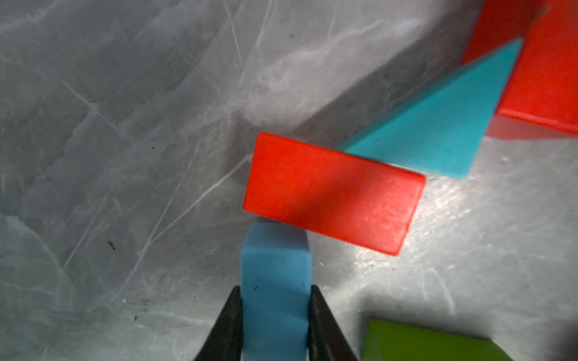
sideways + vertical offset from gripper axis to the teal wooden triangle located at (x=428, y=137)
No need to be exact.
0.05 m to the right and 0.07 m up

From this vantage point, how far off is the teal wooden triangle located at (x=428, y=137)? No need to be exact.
about 0.07 m

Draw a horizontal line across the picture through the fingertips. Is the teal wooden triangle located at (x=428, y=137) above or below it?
above

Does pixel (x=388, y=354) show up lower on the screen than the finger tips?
yes

